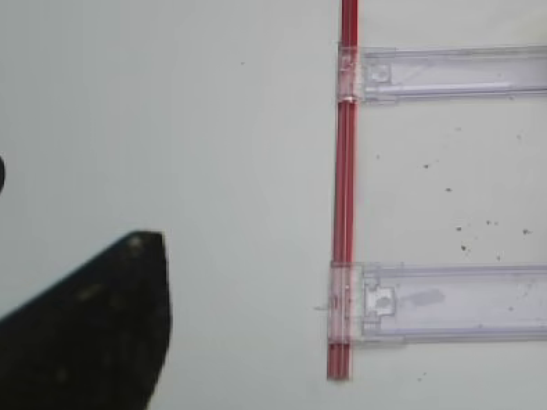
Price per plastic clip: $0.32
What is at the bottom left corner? It is a dark, blurry object, probably part of the gripper.
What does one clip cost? One clip costs $0.32.
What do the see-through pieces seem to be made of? Clear plastic
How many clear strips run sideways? Two
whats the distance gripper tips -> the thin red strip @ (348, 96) Approximately 28.5cm.
